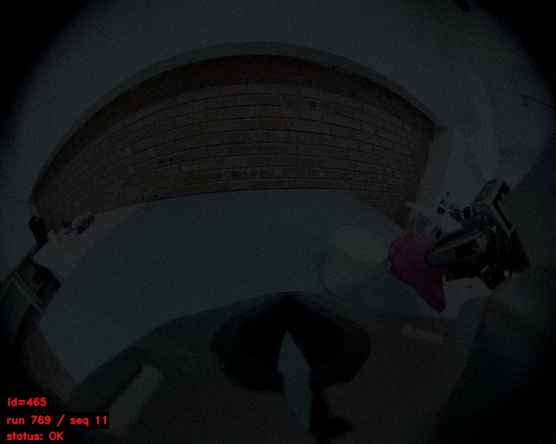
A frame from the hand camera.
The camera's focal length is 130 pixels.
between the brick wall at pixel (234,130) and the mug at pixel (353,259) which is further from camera The brick wall, by depth.
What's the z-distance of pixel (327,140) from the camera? 0.557m.
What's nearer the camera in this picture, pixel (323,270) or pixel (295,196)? The closer one is pixel (323,270).
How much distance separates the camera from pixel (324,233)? I'd say 0.345m.
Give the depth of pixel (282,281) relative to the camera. The camera is 0.217m from pixel (282,281).
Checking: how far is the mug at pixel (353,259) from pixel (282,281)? Just about 0.122m.
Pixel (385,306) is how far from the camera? The depth is 0.164m.
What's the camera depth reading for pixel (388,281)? 0.205m from the camera.
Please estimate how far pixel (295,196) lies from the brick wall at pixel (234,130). About 0.408m, straight-line.
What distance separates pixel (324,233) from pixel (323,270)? ~0.154m
